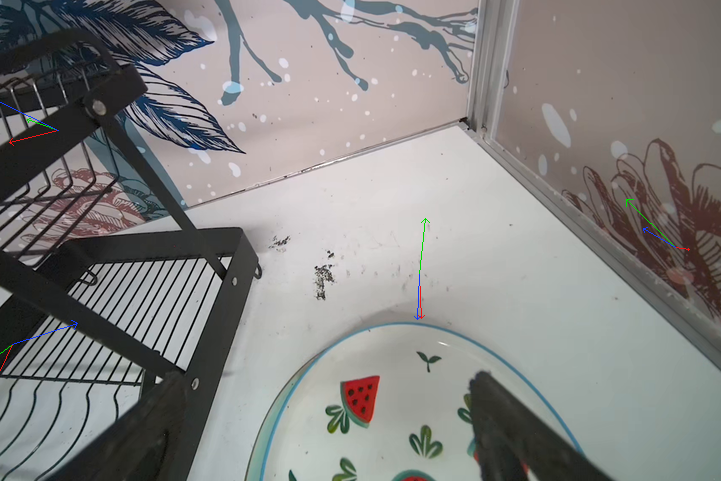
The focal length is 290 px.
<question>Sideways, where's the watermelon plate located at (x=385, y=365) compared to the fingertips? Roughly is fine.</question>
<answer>right: 50 millimeters</answer>
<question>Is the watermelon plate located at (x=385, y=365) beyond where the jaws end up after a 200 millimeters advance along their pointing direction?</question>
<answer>nope</answer>
